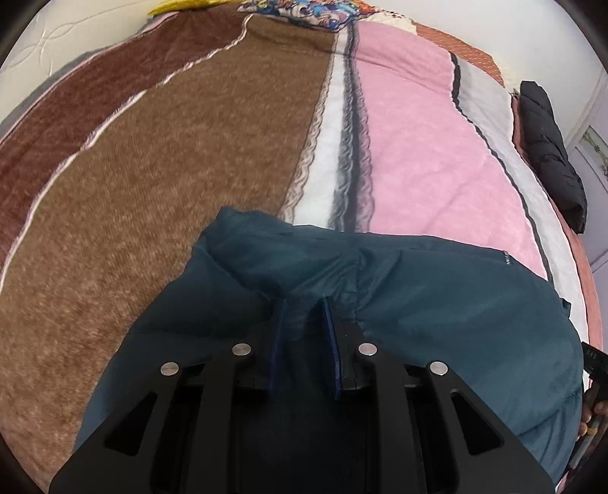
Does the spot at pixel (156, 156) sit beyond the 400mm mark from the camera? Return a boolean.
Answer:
false
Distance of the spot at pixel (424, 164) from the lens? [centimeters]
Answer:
24.3cm
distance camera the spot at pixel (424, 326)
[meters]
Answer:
0.129m
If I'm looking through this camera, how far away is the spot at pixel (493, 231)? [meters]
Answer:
0.213m
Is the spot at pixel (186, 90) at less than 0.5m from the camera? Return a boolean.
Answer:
true
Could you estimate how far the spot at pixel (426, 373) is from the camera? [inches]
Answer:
2.5in
